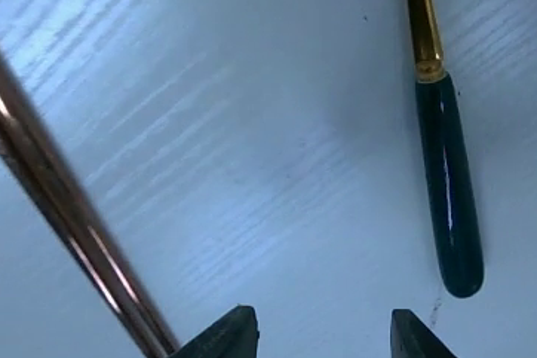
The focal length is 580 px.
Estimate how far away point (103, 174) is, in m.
0.17
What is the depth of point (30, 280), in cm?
19.1
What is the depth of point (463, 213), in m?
0.18
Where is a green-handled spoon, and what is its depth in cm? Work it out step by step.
Pixel: (441, 129)
Edge pixels: (417, 97), (455, 91)
Apparent size = √((455 - 417)² + (97 - 91)²) = 38 px
True size ≈ 1.1 cm
Depth = focal length × true size / apparent size = 580 × 1.1 / 38 = 16.8 cm
